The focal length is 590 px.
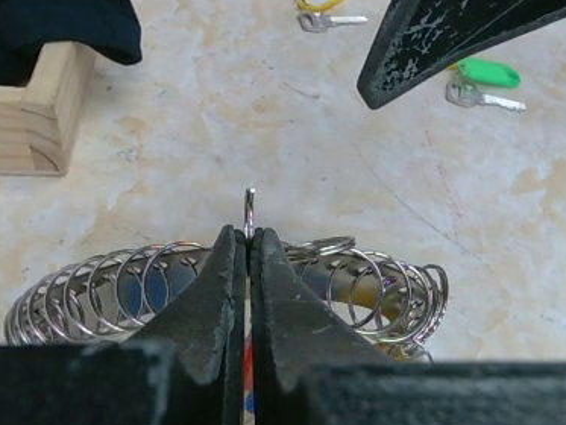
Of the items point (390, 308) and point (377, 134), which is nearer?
point (390, 308)

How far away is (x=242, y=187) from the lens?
329 mm

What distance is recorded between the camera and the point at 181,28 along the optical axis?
42.0 cm

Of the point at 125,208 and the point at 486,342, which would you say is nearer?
the point at 486,342

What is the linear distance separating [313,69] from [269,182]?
113mm

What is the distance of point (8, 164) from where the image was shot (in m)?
0.307

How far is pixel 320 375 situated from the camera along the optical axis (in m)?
0.036

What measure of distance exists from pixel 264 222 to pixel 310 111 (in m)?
0.096

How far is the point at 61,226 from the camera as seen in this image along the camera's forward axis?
0.974ft

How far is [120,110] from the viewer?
1.172 ft

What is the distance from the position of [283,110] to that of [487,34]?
0.731 ft

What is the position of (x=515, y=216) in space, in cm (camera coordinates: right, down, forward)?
(12.9, 0.2, 33.8)

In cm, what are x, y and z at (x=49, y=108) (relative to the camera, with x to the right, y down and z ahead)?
(-11.4, -5.1, 28.0)

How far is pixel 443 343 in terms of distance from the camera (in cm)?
28.2

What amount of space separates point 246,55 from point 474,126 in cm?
15.9

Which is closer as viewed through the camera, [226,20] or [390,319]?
[390,319]

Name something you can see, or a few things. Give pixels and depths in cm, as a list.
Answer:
- yellow-headed key (322, 5): 45.4 cm
- green-headed key (483, 79): 40.7 cm

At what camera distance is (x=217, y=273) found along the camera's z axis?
11.2 cm
